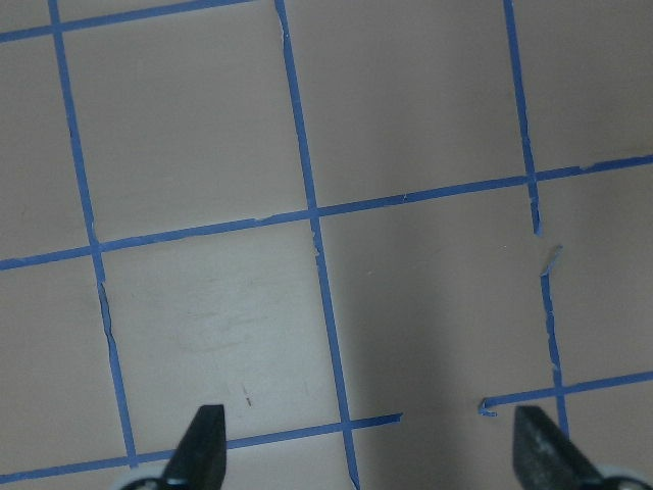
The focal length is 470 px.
Q1. Point <139, 201>: less than 120cm from camera? Return JSON.
A1. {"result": true}

Q2. what is distance of point <543, 98> to the camera
I need it in centimetres. Return JSON.
A2. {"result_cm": 51.2}

Q3. Looking at this photo, what's the depth of point <325, 395>? I need it in centimetres. Return JSON.
A3. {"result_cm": 52.6}

Q4. what depth is point <302, 456> at
I need it in centimetres. Return JSON.
A4. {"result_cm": 53.0}

